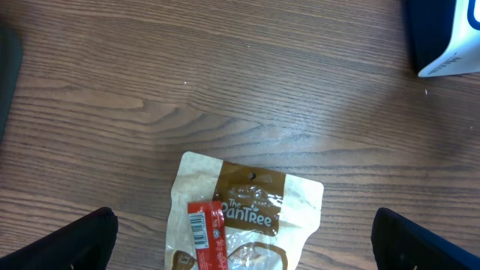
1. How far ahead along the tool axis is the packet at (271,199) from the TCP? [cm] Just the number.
12.1
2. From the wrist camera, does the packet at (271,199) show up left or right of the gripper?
right
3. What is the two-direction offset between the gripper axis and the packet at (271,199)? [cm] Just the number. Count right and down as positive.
[3.1, 9.4]
